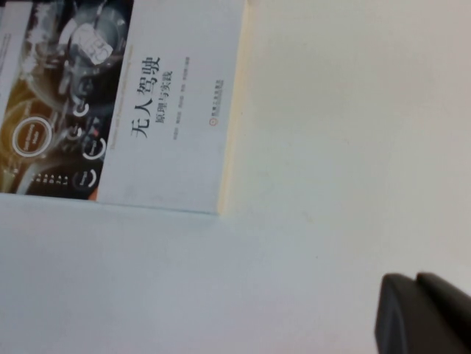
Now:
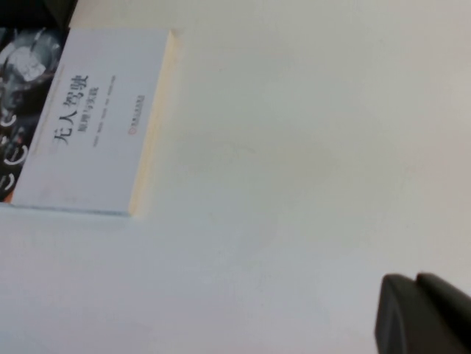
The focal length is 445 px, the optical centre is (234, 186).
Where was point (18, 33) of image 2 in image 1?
[78, 7]
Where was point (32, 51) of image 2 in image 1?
[96, 28]
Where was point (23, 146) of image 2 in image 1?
[100, 139]
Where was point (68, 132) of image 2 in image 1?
[145, 123]
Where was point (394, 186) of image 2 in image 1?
out of view
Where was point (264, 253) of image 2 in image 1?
[364, 257]
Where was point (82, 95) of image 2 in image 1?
[155, 81]
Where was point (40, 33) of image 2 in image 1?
[101, 6]
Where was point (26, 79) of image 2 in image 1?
[94, 62]
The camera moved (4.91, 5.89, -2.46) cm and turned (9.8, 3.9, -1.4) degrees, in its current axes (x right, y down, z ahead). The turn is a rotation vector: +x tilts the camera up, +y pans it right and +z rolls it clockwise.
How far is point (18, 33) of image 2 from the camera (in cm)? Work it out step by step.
In image 1: (78, 7)
Lens distortion: small
Without the rotation = (78, 7) rotated by (-9.8, -3.9, 1.4) degrees = (56, 83)
Shift in y = 83 - 33 = 50 px
Pixels from centre = 83 - 186 = -103 px
Depth = (focal length * move down - pixels from centre * move ahead) / shift = (445 * 5.89 - (-103) * (-2.46)) / 50 = (2621.05 - 253.38) / 50 = 2367.67 / 50 = 47.4 cm
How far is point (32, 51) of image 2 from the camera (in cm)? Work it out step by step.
In image 1: (96, 28)
Lens distortion: small
Without the rotation = (96, 28) rotated by (-9.8, -3.9, 1.4) degrees = (72, 103)
Shift in y = 103 - 51 = 52 px
Pixels from centre = 103 - 186 = -83 px
Depth = (focal length * move down - pixels from centre * move ahead) / shift = (445 * 5.89 - (-83) * (-2.46)) / 52 = (2621.05 - 204.18) / 52 = 2416.87 / 52 = 46.5 cm
